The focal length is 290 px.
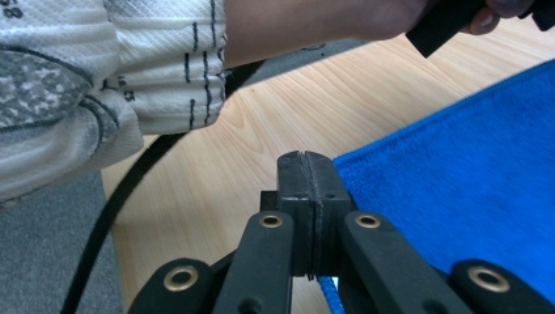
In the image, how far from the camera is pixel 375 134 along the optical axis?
256 mm

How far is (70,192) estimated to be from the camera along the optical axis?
3.403 feet

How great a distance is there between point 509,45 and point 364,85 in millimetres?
201

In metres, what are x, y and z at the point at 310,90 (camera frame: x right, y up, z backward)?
(0.036, 0.071, -0.306)

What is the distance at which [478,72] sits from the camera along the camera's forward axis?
1.017 feet

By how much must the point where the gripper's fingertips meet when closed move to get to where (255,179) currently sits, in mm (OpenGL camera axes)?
(-26, -12, -116)

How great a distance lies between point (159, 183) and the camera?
0.232 meters

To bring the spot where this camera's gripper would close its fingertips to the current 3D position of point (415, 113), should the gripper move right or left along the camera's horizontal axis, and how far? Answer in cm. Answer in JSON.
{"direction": "right", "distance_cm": 12.4}

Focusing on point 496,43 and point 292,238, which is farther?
point 496,43

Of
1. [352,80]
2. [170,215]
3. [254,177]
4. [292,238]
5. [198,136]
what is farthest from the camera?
[352,80]

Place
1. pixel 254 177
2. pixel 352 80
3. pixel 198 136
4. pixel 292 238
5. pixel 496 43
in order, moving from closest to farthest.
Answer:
pixel 292 238
pixel 254 177
pixel 198 136
pixel 352 80
pixel 496 43

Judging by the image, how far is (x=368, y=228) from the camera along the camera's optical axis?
0.066 m

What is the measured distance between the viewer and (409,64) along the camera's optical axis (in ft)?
1.078

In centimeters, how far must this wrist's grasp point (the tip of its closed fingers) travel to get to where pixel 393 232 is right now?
5.2

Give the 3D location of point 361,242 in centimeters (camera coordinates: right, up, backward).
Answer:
(1.8, -1.8, -6.1)

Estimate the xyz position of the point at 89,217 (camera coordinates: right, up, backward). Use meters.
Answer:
(-0.634, -0.208, -0.957)

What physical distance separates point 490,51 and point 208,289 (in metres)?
0.418

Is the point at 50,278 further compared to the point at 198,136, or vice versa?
the point at 50,278

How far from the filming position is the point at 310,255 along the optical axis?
0.264 ft

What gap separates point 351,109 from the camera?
0.281 m

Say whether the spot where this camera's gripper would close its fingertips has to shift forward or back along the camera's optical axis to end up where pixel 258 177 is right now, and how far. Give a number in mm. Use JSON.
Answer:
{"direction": "forward", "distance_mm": 118}

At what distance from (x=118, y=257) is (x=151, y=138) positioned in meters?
0.116

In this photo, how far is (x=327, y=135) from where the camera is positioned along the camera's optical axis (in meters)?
0.258

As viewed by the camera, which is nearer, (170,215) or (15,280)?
(170,215)

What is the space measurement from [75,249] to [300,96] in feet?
3.096

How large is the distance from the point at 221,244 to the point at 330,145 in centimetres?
12.2

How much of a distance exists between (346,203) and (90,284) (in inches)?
39.02
